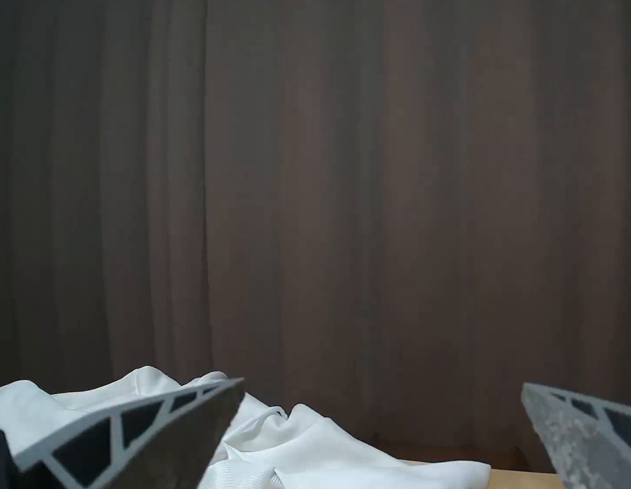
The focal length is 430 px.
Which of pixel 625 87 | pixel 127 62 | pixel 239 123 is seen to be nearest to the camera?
pixel 625 87

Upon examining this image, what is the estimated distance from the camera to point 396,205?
98.5 centimetres

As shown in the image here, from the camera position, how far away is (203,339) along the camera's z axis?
1188 millimetres

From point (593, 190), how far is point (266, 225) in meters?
0.771

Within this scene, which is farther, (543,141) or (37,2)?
(37,2)

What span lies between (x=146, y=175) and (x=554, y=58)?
1.049m

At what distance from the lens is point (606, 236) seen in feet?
2.606

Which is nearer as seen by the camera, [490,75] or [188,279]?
[490,75]

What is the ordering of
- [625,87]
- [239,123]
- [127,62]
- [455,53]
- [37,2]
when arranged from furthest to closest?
1. [37,2]
2. [127,62]
3. [239,123]
4. [455,53]
5. [625,87]

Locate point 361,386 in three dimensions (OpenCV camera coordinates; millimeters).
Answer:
(112, 367, 1075)

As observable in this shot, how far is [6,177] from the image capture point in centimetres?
141.3

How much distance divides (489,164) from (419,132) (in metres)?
0.176

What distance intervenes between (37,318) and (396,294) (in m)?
1.177

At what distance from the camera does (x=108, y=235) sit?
4.116 ft

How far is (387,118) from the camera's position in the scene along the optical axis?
979 mm

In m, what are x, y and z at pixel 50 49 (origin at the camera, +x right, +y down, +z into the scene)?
(-0.843, -0.612, 1.311)

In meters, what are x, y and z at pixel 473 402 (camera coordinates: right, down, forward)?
(0.369, 0.378, 0.953)

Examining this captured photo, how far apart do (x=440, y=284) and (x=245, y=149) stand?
59.1 cm

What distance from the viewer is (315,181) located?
1.024 metres

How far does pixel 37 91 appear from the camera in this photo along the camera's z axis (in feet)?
4.384

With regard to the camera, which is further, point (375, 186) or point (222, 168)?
point (222, 168)

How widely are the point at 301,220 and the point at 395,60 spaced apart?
0.435 metres

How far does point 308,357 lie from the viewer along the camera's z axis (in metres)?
1.080
